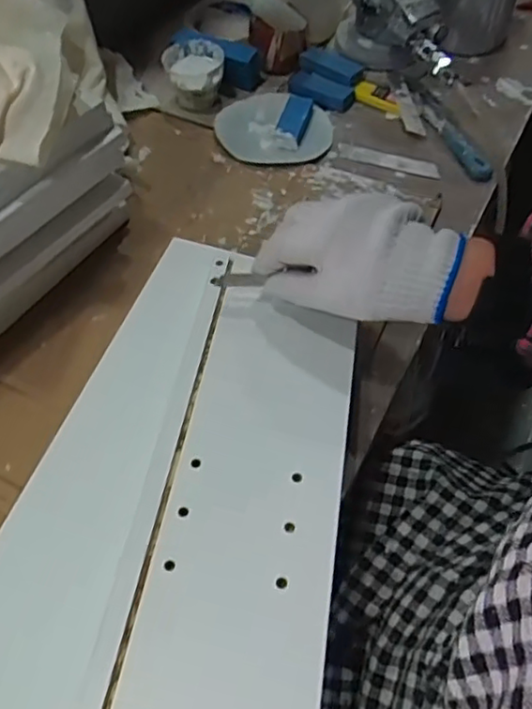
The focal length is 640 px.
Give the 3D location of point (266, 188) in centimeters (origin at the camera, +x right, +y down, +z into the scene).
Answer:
(0.0, -15.7, 59.9)

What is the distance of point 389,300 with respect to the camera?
399mm

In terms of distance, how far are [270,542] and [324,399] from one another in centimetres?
10.4

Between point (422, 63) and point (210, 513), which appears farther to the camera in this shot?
point (422, 63)

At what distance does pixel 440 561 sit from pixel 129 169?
424 mm

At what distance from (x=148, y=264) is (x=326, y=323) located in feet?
0.595

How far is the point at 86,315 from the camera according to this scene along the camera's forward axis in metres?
0.528

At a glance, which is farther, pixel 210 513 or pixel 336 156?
pixel 336 156

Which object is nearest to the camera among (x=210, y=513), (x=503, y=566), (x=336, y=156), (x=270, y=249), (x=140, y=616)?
(x=503, y=566)

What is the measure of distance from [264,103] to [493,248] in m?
0.372

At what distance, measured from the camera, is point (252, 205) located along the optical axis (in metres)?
0.587

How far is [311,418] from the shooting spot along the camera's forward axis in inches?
16.80

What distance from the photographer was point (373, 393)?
480 millimetres

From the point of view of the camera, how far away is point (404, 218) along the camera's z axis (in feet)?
1.350

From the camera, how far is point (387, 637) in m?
0.425

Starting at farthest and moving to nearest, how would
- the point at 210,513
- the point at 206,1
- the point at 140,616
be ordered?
1. the point at 206,1
2. the point at 210,513
3. the point at 140,616

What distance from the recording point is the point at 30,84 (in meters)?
0.396

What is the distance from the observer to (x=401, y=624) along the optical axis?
1.382ft

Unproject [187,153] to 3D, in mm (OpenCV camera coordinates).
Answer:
(-78, -200, 629)

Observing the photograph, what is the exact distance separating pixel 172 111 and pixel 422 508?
1.559 ft

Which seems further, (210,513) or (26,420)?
(26,420)

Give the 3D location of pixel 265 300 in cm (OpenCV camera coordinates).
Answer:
(-0.1, -4.1, 48.8)

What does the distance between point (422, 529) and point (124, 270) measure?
31.9cm
